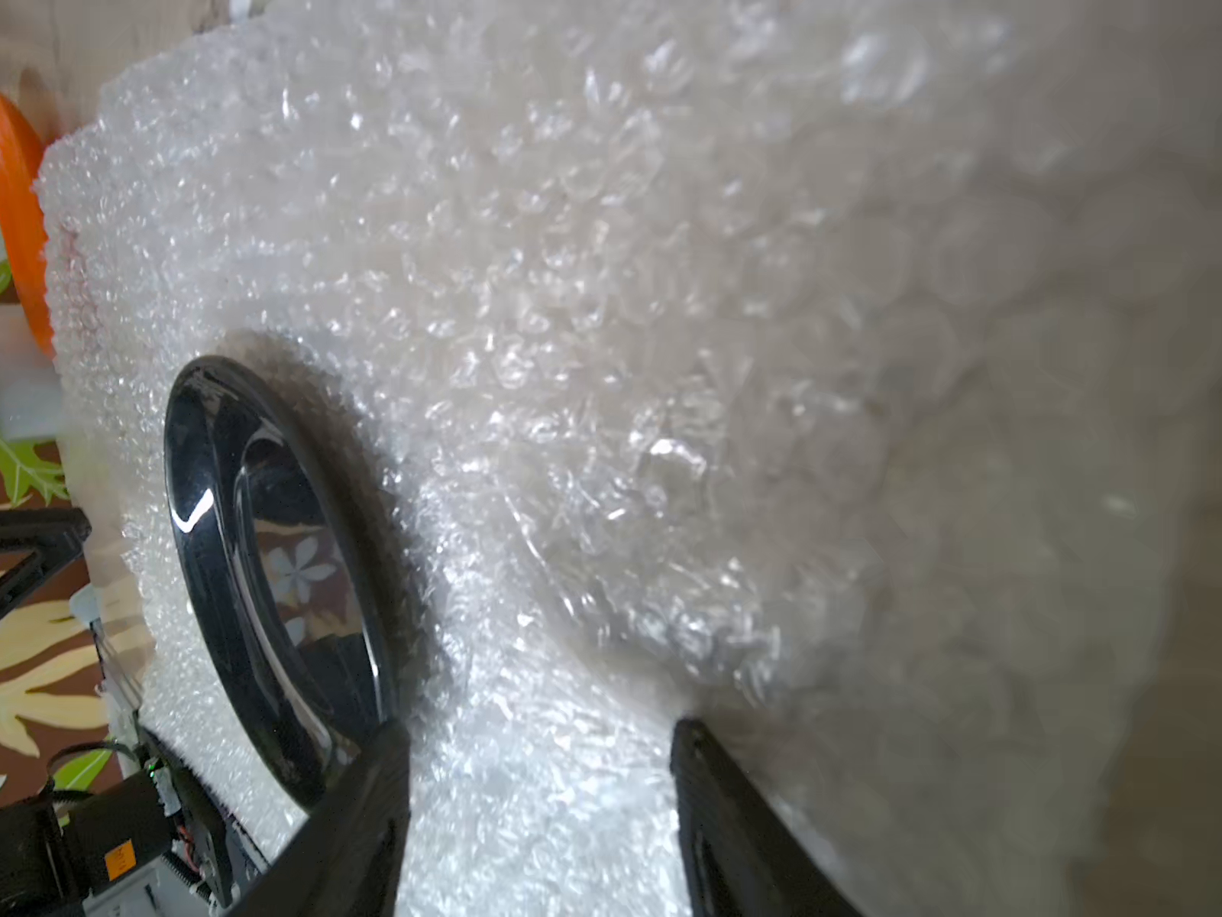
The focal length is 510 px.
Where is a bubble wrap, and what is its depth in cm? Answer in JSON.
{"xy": [742, 313], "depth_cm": 7.4}
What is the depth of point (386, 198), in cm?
11.5
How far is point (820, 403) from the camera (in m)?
0.070
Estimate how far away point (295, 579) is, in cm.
18.7
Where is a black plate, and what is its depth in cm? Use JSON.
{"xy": [279, 587], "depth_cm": 19.7}
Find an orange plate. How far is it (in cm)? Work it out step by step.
Pixel: (14, 147)
Endpoints: (10, 103), (31, 330)
Span in pixels = √((31 − 10)² + (330 − 103)²) = 228 px
Actual span ≈ 14.0 cm
Distance = focal length × actual span ÷ span in pixels = 510 × 14.0 ÷ 228 = 31.3 cm
